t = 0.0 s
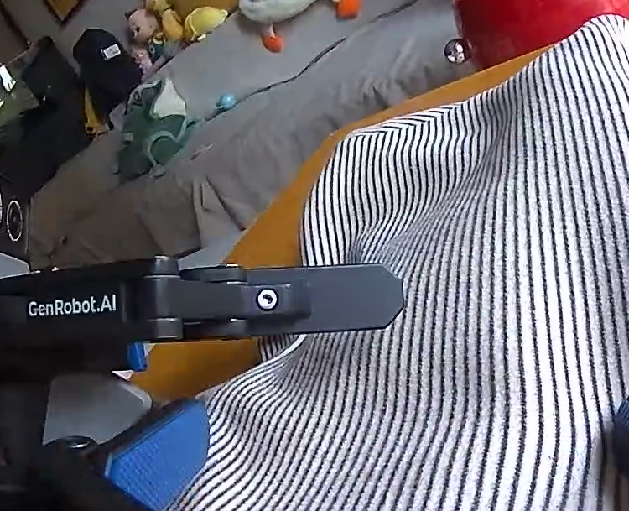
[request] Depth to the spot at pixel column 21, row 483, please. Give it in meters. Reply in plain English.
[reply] From the lens, the spot at pixel column 21, row 483 is about 0.08 m away.
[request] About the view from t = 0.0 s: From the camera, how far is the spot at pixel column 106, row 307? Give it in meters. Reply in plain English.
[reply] Seen from the camera, the spot at pixel column 106, row 307 lies at a depth of 0.14 m.
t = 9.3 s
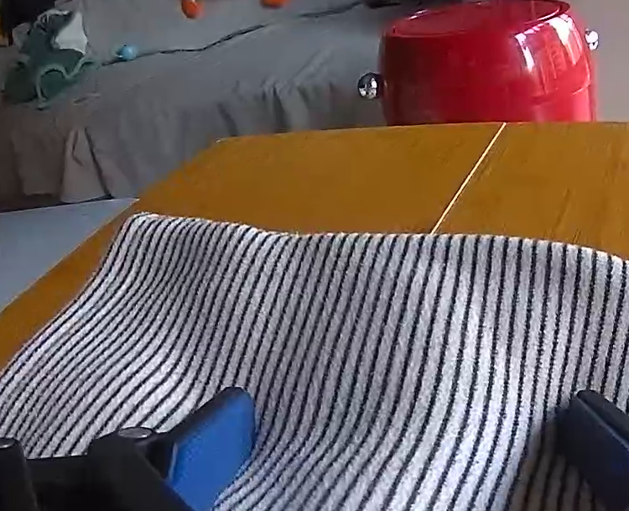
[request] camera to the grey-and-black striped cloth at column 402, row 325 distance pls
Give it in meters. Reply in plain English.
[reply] The camera is separated from the grey-and-black striped cloth at column 402, row 325 by 0.14 m.
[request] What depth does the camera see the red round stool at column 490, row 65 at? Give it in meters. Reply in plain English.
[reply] From the lens, the red round stool at column 490, row 65 is about 0.60 m away.
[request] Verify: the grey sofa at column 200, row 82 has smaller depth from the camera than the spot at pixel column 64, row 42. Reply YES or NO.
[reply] YES.
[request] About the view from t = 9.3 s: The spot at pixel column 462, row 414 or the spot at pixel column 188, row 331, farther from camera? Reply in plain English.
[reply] From the camera's viewpoint, the farther of the spot at pixel column 462, row 414 and the spot at pixel column 188, row 331 is the spot at pixel column 188, row 331.
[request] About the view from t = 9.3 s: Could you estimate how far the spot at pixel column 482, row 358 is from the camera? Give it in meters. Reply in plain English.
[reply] The estimated depth of the spot at pixel column 482, row 358 from the camera is 0.13 m.
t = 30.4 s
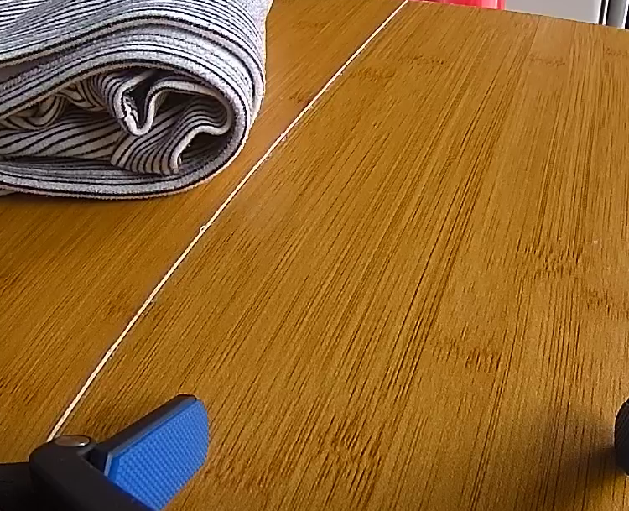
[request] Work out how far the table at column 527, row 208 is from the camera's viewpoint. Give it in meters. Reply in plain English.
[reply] The distance from the camera to the table at column 527, row 208 is 0.21 m.
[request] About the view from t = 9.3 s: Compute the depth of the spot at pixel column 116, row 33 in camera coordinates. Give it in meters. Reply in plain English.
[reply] The camera sees the spot at pixel column 116, row 33 at a depth of 1.97 m.
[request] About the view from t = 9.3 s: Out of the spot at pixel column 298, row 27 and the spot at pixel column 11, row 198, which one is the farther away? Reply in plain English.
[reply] Comparing how far the spot at pixel column 298, row 27 and the spot at pixel column 11, row 198 are from the camera, the farther is the spot at pixel column 11, row 198.
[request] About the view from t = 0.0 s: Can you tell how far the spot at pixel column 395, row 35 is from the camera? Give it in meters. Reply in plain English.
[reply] The estimated depth of the spot at pixel column 395, row 35 from the camera is 1.26 m.
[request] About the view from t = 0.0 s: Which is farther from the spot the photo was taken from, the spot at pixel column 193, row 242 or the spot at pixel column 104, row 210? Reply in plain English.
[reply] Measured from the camera, the farther of the spot at pixel column 193, row 242 and the spot at pixel column 104, row 210 is the spot at pixel column 104, row 210.
